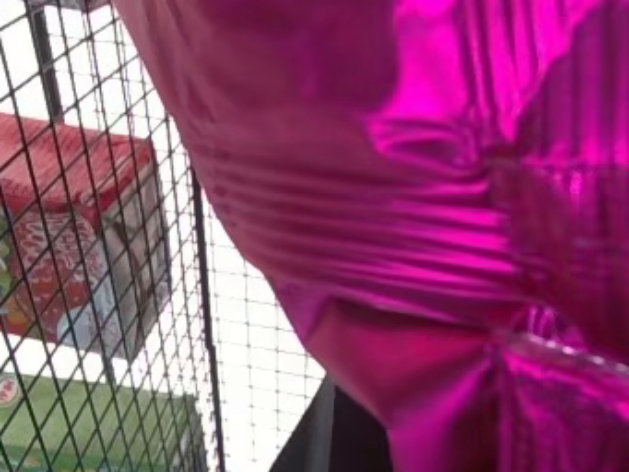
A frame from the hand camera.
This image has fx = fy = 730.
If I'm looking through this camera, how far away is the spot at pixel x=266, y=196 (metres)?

Approximately 0.067 metres.

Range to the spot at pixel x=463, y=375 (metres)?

It's 0.059 metres away.

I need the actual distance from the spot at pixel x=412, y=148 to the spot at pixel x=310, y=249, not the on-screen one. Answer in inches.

Just about 0.5 inches.

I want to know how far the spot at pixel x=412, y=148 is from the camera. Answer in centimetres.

6.1 centimetres from the camera.

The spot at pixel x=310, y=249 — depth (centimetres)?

Roughly 6.5 centimetres from the viewpoint.

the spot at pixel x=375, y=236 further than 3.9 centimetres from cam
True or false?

True

